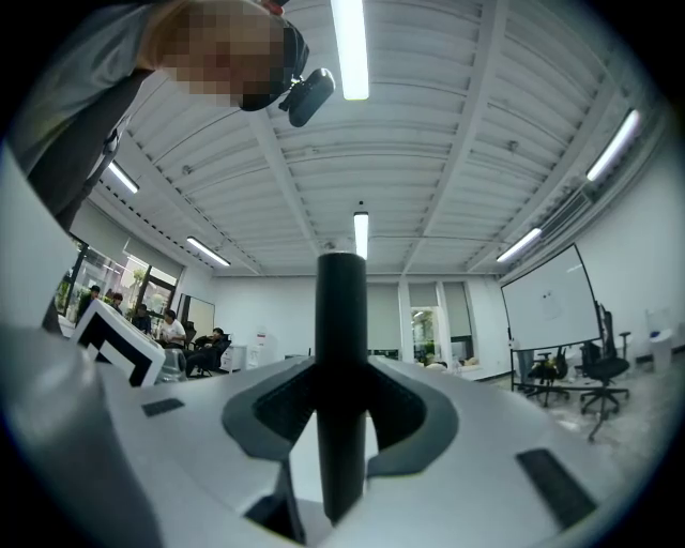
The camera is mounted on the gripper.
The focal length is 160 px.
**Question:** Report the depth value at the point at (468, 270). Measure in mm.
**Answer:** approximately 3369 millimeters

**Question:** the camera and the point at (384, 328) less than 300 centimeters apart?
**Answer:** no

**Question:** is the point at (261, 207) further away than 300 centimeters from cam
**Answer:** no

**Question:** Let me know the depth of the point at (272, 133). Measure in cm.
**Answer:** approximately 118.6 centimeters

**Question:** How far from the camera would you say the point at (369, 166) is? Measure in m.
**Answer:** approximately 1.594 meters

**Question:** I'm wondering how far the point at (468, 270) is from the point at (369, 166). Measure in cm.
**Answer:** approximately 341.7 centimeters

